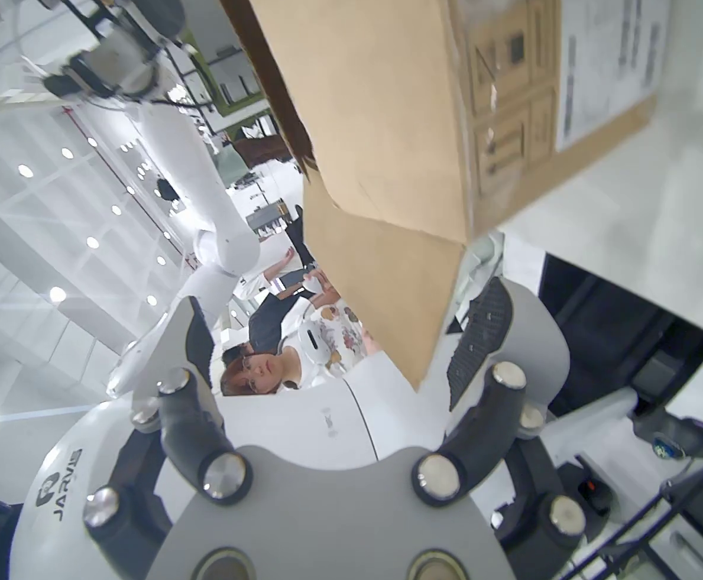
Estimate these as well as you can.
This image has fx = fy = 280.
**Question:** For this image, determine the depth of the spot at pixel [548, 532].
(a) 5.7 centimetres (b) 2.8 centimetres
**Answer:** a

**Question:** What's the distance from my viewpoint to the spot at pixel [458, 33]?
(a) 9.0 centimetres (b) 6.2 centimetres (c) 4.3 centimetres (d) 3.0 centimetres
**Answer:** a

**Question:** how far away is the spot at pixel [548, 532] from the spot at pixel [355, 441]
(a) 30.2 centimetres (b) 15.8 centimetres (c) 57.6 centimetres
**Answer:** a

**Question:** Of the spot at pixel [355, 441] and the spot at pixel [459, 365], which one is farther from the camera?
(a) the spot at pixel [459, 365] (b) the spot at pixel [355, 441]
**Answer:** b

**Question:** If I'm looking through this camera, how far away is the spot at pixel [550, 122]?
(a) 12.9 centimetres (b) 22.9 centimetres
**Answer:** a

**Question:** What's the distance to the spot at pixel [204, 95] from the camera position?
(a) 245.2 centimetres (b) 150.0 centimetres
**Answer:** b

